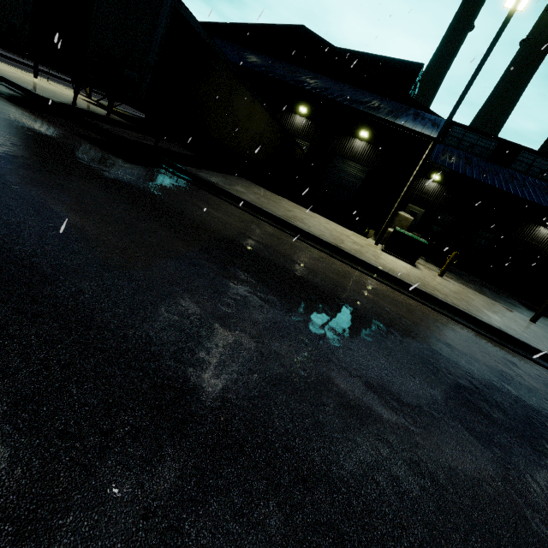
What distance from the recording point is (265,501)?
1.79 metres

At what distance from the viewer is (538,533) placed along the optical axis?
243cm

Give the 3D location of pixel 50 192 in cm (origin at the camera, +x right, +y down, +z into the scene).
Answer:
(-373, -136, 456)

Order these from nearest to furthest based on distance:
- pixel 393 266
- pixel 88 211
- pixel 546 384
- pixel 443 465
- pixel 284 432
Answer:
pixel 284 432 → pixel 443 465 → pixel 88 211 → pixel 546 384 → pixel 393 266

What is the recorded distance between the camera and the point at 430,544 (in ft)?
6.48

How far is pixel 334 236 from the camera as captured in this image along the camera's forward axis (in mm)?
10109

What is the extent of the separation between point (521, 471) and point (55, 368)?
15.7 feet

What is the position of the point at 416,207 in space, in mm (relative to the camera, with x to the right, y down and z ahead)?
(12975, -6040, 24938)

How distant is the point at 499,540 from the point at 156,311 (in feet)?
12.0

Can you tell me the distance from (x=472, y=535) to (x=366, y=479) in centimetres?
91

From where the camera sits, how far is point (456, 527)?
217 centimetres

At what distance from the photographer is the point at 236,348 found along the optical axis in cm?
299

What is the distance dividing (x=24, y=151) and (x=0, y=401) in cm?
642

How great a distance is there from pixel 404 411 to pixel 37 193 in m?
6.12

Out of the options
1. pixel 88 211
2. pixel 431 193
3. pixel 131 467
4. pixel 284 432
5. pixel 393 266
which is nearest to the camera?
pixel 131 467

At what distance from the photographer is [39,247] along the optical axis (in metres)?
3.17

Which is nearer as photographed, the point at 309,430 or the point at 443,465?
the point at 309,430

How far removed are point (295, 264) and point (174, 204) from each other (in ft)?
10.9

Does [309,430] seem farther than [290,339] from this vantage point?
No

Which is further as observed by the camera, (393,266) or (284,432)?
(393,266)

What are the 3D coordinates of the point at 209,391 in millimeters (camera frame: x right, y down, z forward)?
(-558, 1016, 2365)

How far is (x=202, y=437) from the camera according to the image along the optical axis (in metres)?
2.00

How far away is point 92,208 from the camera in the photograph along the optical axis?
465 cm
